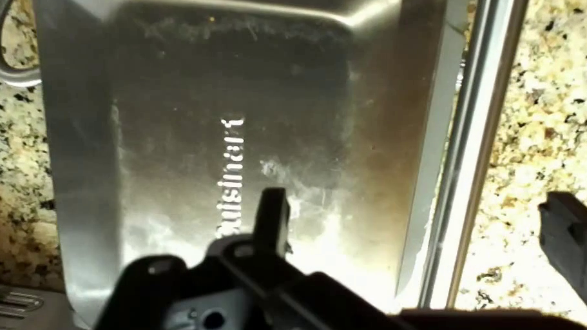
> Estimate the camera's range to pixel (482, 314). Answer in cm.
The camera is 9.4cm from pixel (482, 314).
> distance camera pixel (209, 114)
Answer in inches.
I'd say 10.1in.
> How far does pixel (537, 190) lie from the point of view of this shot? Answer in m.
Its depth is about 0.416m.
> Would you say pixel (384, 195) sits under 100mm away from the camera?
no
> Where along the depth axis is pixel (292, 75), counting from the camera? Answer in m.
About 0.247m from the camera.
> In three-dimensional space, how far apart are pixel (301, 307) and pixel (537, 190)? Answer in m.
Just about 0.396m.
